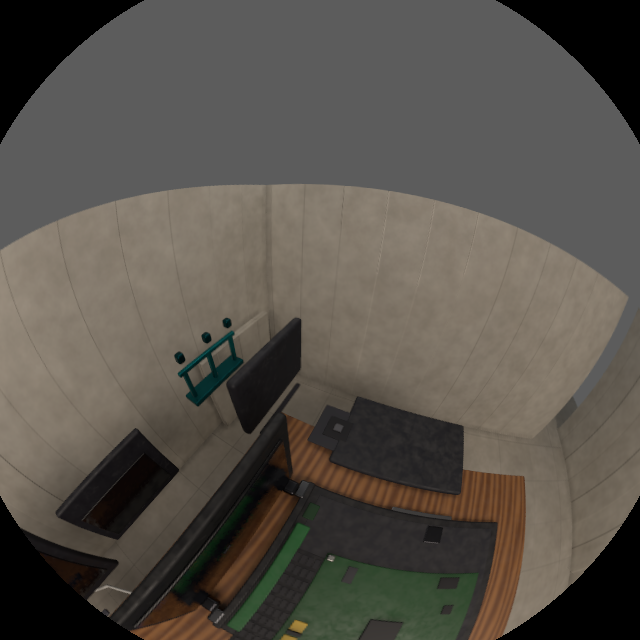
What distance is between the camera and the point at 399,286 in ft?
4.86

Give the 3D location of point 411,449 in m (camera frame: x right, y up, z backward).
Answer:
(0.474, -0.670, -0.935)

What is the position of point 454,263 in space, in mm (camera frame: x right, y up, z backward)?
(887, 373, -1233)

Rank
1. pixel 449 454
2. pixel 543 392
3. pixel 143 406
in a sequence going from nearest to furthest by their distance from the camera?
pixel 449 454, pixel 143 406, pixel 543 392

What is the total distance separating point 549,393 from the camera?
1.19m

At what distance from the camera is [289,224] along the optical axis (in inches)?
62.79

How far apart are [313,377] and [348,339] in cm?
69.9

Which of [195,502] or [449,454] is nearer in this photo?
[449,454]

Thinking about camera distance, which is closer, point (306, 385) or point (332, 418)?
point (332, 418)

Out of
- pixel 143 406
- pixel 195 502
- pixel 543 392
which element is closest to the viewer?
pixel 143 406

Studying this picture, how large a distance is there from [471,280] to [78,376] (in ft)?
7.64

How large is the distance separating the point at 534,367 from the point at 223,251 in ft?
8.65

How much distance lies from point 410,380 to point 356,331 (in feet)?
2.23

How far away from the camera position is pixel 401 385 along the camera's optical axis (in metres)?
1.88

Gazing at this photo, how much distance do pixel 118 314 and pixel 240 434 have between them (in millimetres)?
1435

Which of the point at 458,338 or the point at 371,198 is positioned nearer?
the point at 371,198

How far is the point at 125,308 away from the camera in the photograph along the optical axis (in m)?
0.80

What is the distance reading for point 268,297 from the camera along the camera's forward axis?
2.04m

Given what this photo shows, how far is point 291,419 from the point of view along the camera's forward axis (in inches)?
44.22

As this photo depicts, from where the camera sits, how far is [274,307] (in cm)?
206.6

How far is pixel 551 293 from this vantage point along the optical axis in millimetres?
940

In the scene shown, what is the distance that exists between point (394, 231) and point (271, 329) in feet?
4.96

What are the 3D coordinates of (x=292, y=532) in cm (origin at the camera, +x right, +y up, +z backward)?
(-11.0, -84.9, -58.2)
